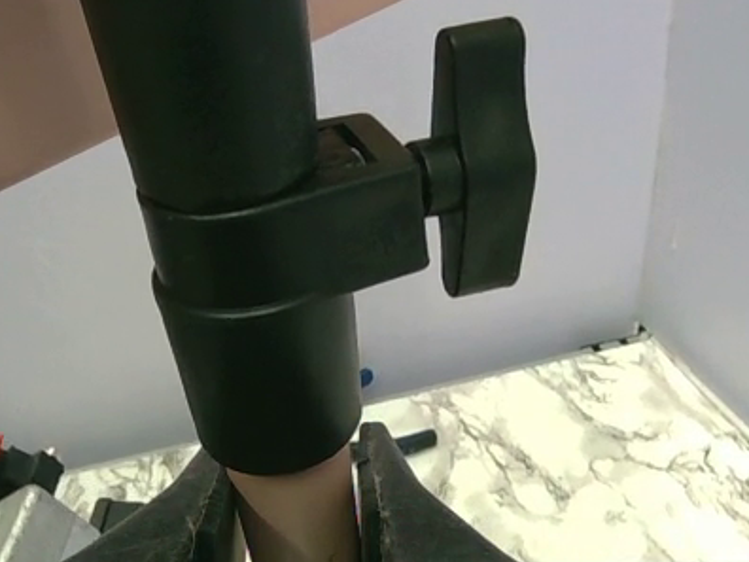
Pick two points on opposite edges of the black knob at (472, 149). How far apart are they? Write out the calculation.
Actual size: about 4.0 cm
Opposite edges: (460, 28), (486, 288)
Size in pixels = sqrt((486 - 460)^2 + (288 - 28)^2) = 261 px
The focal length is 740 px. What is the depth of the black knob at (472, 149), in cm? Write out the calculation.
Distance = focal length * actual size / size in pixels = 740 * 4.0 / 261 = 11.3 cm
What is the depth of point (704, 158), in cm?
61.6
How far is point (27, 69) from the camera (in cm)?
11.6
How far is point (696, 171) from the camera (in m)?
0.63
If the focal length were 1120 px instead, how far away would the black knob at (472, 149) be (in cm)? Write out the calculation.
Distance = focal length * actual size / size in pixels = 1120 * 4.0 / 261 = 17.2 cm
